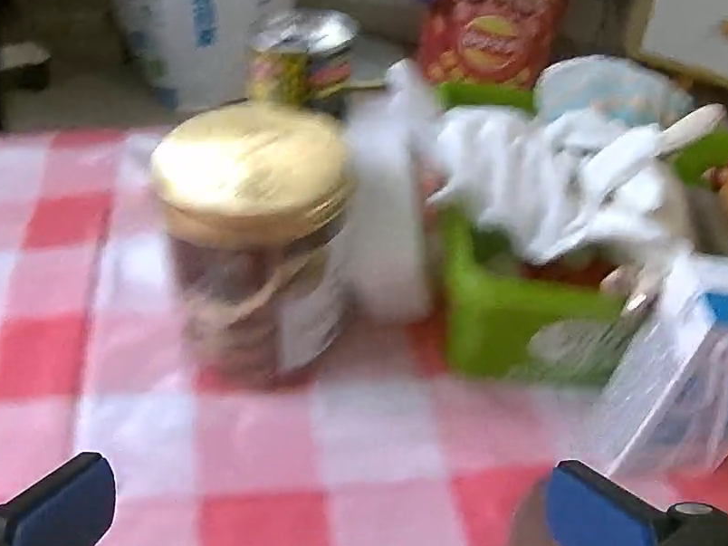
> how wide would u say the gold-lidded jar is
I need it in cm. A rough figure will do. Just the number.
7
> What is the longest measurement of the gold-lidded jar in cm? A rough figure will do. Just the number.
13
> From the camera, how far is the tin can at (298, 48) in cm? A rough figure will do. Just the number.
30
